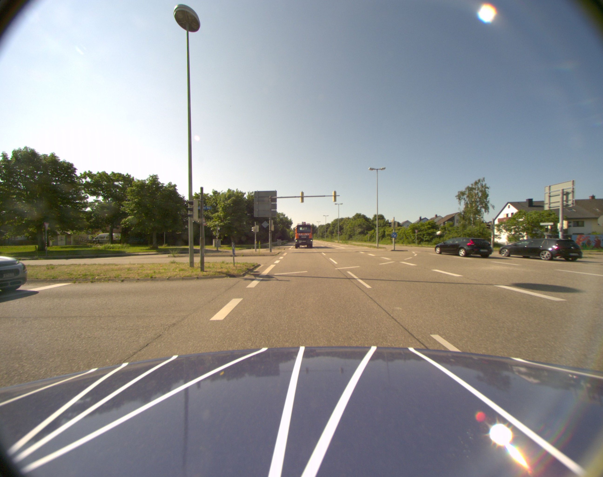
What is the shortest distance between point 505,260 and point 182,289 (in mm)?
19032

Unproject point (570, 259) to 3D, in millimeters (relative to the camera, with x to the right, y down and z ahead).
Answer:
(15585, 1069, 12317)

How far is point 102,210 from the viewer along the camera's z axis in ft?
123

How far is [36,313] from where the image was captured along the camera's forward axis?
4923 millimetres

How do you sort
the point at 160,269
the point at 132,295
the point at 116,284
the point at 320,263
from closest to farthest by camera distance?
the point at 132,295, the point at 116,284, the point at 160,269, the point at 320,263

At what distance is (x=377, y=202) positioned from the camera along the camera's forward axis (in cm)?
2744

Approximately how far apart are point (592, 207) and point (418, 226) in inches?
1723

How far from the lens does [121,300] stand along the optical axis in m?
5.83

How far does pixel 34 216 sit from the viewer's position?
76.1 ft

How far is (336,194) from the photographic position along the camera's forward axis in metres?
22.9

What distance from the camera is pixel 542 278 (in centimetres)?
752

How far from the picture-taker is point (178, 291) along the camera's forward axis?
22.3 feet

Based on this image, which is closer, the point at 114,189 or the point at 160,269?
the point at 160,269

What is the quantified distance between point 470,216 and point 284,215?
2081 inches

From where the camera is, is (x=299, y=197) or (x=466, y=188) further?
(x=466, y=188)

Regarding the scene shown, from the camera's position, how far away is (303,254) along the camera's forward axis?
67.5ft

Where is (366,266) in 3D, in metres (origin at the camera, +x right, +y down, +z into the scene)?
(3.39, 1.37, 11.30)

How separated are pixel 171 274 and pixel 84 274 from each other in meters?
4.22

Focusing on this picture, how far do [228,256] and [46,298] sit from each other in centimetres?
1286

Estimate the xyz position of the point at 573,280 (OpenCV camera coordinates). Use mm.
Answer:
(9265, 1335, 7241)

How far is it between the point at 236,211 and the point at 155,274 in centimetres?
2751

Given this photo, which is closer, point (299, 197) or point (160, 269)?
point (160, 269)

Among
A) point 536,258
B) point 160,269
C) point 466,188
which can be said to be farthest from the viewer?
point 466,188
